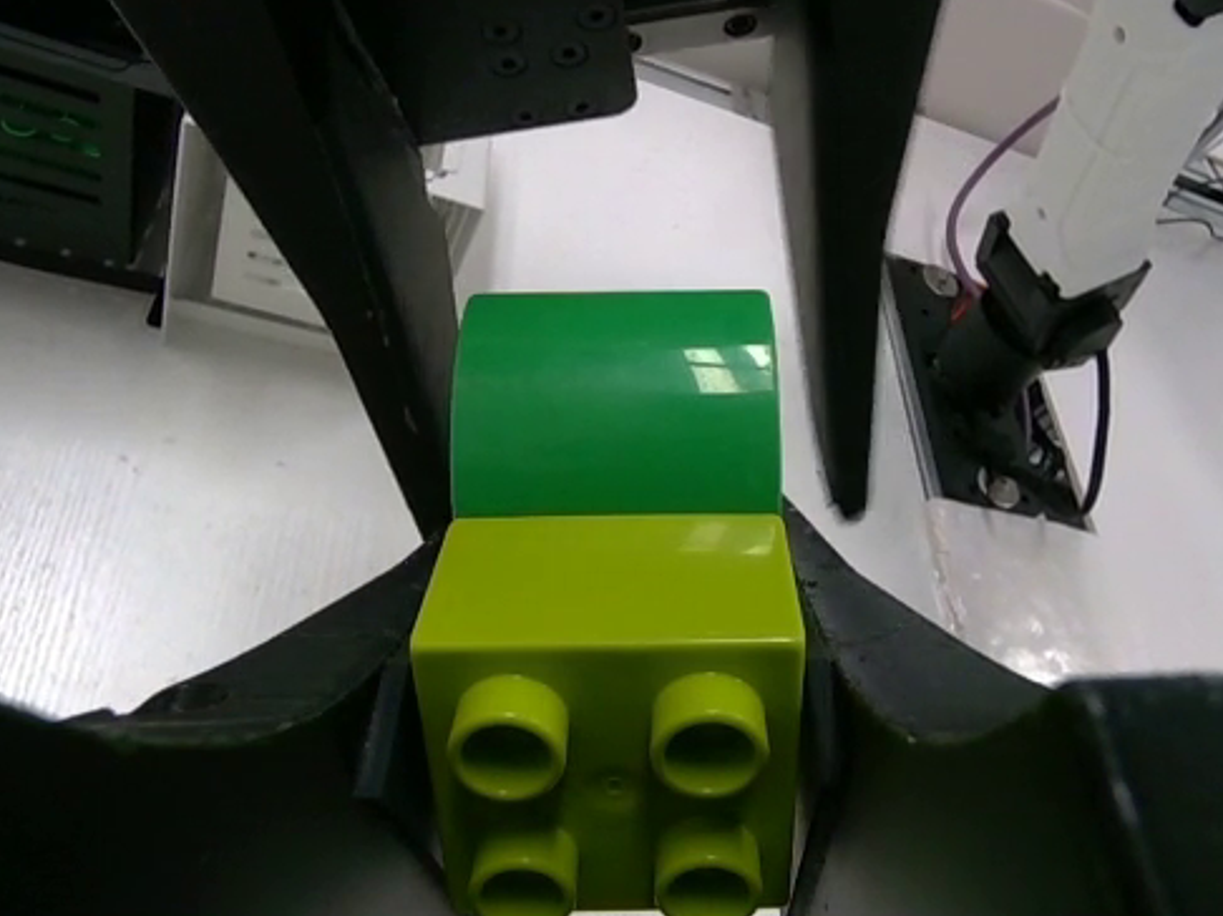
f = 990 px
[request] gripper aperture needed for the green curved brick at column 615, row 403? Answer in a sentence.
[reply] The width across the green curved brick at column 615, row 403 works out to 3.1 centimeters.
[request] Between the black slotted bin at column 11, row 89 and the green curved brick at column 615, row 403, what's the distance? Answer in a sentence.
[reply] The Euclidean distance from the black slotted bin at column 11, row 89 to the green curved brick at column 615, row 403 measures 35.4 centimeters.
